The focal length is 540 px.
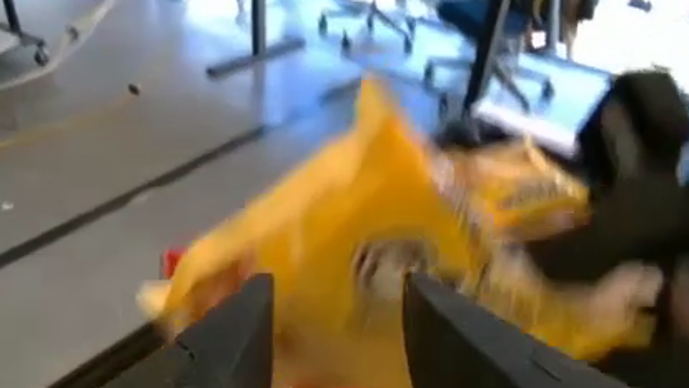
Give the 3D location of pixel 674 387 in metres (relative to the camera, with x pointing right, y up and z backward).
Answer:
(0.101, -0.060, -0.176)

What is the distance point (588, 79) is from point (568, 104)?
41.9 cm

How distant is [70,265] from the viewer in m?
1.761

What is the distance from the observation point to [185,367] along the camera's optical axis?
64 millimetres

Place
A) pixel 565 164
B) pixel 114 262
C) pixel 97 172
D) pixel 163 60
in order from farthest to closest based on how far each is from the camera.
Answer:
pixel 163 60, pixel 97 172, pixel 114 262, pixel 565 164

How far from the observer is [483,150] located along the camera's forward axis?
0.743 meters

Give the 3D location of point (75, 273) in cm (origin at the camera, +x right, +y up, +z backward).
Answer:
(-91.3, -27.2, -173.5)

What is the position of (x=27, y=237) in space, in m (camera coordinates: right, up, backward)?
(-1.163, -0.159, -1.854)

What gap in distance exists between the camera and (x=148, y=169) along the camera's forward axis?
7.497 ft

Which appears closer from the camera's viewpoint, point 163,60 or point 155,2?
point 163,60

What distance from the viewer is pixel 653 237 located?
19.4cm

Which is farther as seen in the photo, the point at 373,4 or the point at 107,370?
the point at 373,4

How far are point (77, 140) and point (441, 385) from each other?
2673 mm

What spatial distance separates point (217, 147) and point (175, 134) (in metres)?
0.244

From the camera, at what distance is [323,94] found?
305.7cm

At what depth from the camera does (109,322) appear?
1588 millimetres

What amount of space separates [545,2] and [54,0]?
3555 millimetres

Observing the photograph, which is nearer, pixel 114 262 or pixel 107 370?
pixel 107 370

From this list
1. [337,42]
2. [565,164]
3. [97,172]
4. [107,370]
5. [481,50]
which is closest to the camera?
[107,370]

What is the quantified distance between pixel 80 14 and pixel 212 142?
2.122 m

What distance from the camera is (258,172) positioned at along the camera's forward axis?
7.713 feet

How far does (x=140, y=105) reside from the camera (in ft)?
9.016

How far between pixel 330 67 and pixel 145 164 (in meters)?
1.442
